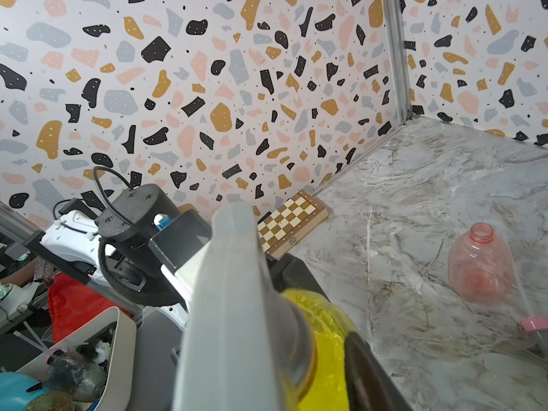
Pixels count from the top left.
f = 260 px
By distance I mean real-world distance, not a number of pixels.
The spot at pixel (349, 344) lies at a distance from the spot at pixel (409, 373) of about 41 cm.
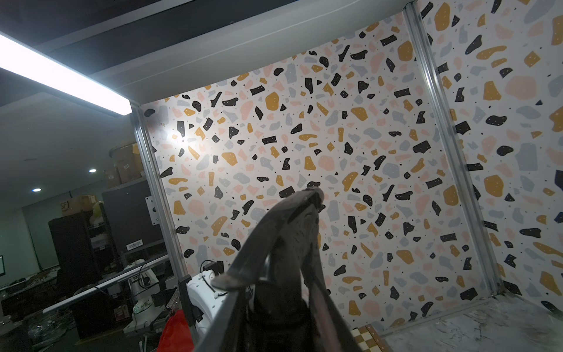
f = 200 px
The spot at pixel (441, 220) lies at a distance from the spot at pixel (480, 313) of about 26 cm.
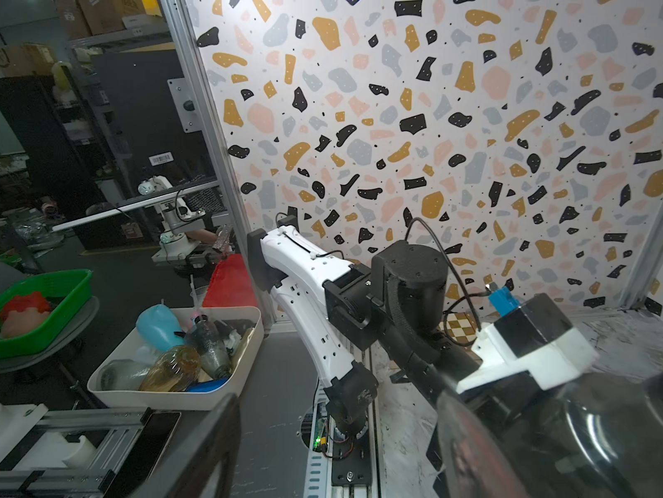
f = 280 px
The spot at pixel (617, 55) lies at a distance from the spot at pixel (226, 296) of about 104 cm.
